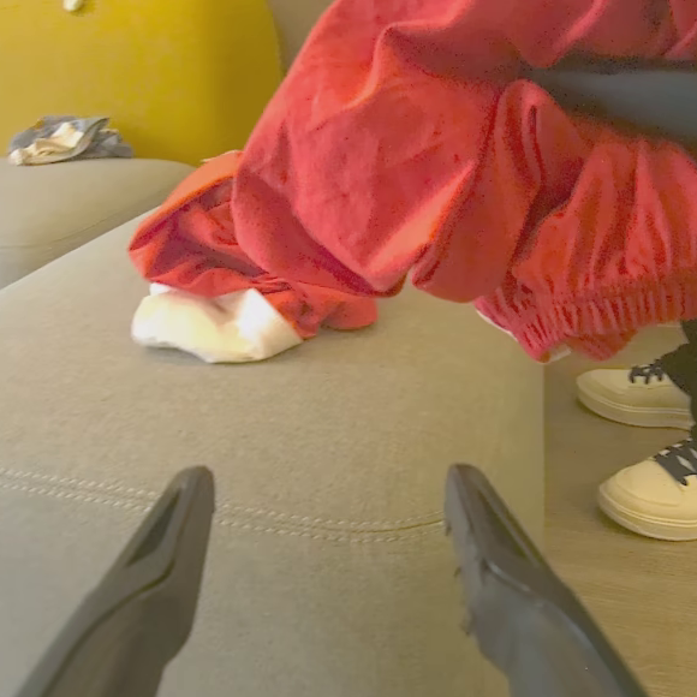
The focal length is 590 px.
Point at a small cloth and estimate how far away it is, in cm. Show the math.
Position in the image: (64, 137)
Opposite edges: (11, 142), (119, 134)
Apparent span = sqrt((119 - 11)^2 + (142 - 134)^2) = 108 px
Actual span: about 19.7 cm
Depth = focal length * actual span / apparent span = 590 * 19.7 / 108 = 107.6 cm
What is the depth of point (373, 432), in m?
0.351
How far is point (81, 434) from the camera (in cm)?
36.7
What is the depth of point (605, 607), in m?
0.672
